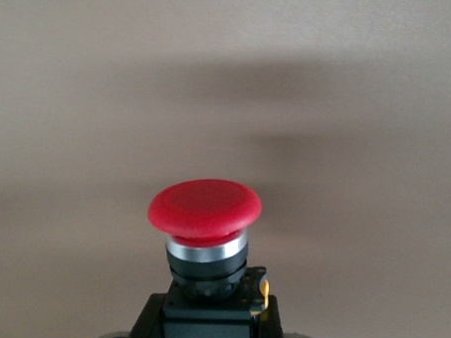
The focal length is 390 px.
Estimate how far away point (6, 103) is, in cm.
32.4
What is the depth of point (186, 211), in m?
0.134
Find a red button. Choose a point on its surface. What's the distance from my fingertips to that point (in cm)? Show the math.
Where the fingertips would meet: at (215, 318), depth ~ 16.4 cm
Red button: at (203, 212), depth ~ 13.3 cm
Ahead = object depth - fingertip depth = 13.3 - 16.4 = -3.1 cm
Right of the fingertips ~ -0.2 cm
Down from the fingertips ~ -4.8 cm
Total distance = sqrt(ahead**2 + right**2 + down**2) = sqrt((-3.1)**2 + (-0.2)**2 + (-4.8)**2) = 5.7 cm
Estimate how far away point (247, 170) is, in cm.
31.9
